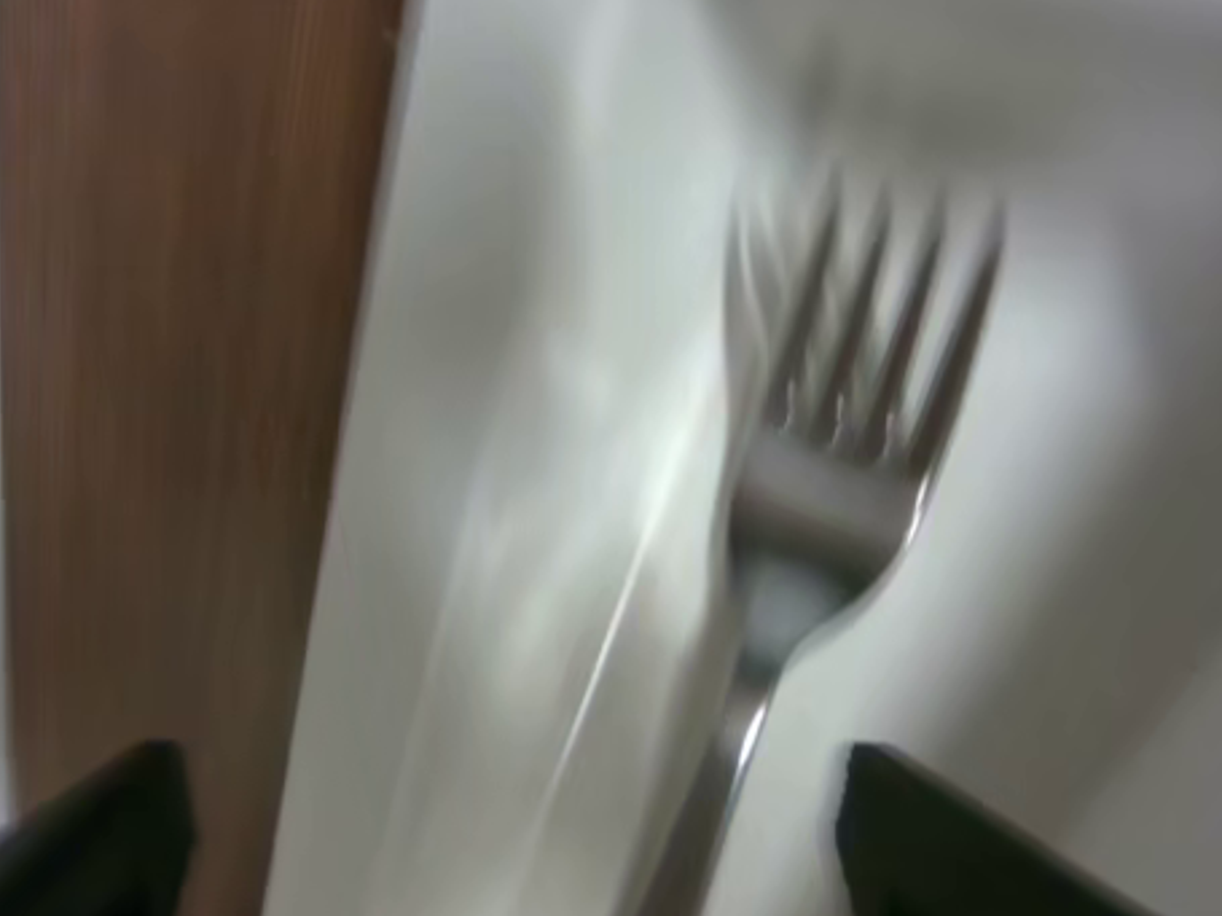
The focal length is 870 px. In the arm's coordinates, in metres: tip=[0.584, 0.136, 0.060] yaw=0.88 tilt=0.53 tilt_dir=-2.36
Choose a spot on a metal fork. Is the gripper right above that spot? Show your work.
Metal fork: at (836, 455)
Going straight down, the gripper lands at: (692, 557)
Offset right in the picture ≈ 0.020 m
Offset up in the picture ≈ 0.022 m
Picture right, in the arm's axes = (cos(yaw), sin(yaw)) = (cos(0.88), sin(0.88)) = (0.637, 0.771)
Picture up, in the arm's axes = (-sin(yaw), cos(yaw)) = (-0.771, 0.637)
Move = offset right × picture right + offset up × picture up = 0.020 × (0.637, 0.771) + 0.022 × (-0.771, 0.637) = (-0.004, 0.029) m
Target = tip + move = (0.584, 0.136) + (-0.004, 0.029) = (0.580, 0.165) m
Distance to move = √((-0.004)² + 0.029²) = 0.029 m
Lined up (within 0.02 m)? 0.029 ≥ 0.02, so no
